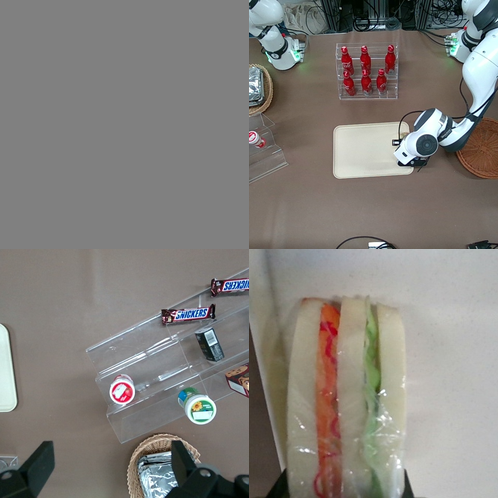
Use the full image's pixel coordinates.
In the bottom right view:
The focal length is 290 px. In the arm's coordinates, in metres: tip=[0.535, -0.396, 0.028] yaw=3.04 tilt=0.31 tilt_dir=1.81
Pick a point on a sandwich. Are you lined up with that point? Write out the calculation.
Sandwich: pixel (343, 429)
Going straight down, the gripper lands at: (344, 451)
Error right in the picture ≈ 0.000 m
Error up in the picture ≈ 0.058 m
Picture right, in the arm's axes = (cos(yaw), sin(yaw)) = (cos(3.04), sin(3.04)) = (-0.995, 0.101)
Picture up, in the arm's axes = (-sin(yaw), cos(yaw)) = (-0.101, -0.995)
Move = error right × picture right + error up × picture up = 0.000 × (-0.995, 0.101) + 0.058 × (-0.101, -0.995) = (-0.006, -0.058) m
Goal = tip + move = (0.535, -0.396) + (-0.006, -0.058) = (0.529, -0.454) m
Distance to move = √((-0.006)² + (-0.058)²) = 0.058 m
Lined up (within 0.02 m)? 0.058 ≥ 0.02, so no
